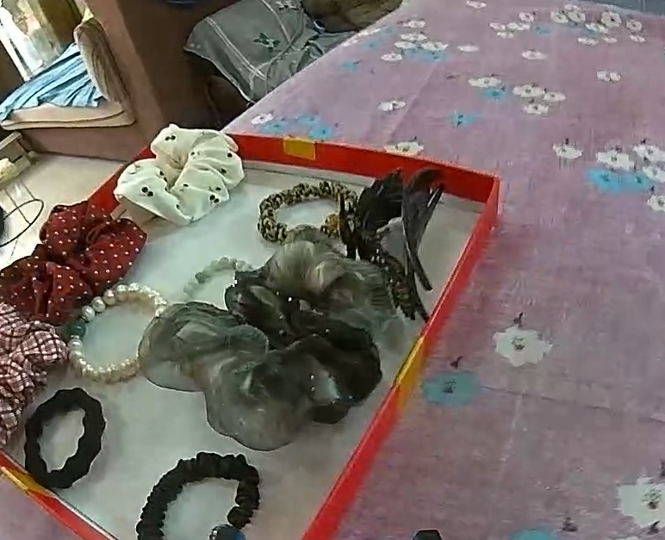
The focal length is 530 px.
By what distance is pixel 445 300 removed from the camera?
23.7cm

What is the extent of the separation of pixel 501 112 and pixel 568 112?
5.5cm

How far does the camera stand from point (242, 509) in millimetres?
196

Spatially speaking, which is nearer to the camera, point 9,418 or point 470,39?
point 9,418

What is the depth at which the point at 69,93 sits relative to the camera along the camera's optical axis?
2145 millimetres

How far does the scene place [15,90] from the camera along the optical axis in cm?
296.1

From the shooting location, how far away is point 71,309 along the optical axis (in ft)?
0.928

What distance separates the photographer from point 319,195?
13.50 inches

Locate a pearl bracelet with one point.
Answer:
(111, 338)

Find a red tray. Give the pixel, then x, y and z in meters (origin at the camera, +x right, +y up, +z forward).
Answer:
[338, 496], at (0.003, -0.084, 0.184)

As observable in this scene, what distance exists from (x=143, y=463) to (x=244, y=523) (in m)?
0.065

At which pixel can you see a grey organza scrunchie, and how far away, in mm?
[266,346], 210 mm

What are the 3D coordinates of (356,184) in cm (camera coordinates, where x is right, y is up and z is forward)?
(1.5, 5.6, 34.3)

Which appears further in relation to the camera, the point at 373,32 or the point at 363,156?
the point at 373,32

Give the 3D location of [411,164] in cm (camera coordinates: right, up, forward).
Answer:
(4.7, 6.6, 31.9)

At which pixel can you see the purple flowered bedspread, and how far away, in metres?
[637,329], 0.234 metres

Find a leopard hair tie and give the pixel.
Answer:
[301, 204]

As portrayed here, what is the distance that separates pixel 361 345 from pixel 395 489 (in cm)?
6.1

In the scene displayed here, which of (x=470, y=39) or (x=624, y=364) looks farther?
(x=470, y=39)

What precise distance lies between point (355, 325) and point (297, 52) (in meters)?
1.524

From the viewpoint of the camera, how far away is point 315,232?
0.847 feet

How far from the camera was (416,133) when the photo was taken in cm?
39.9
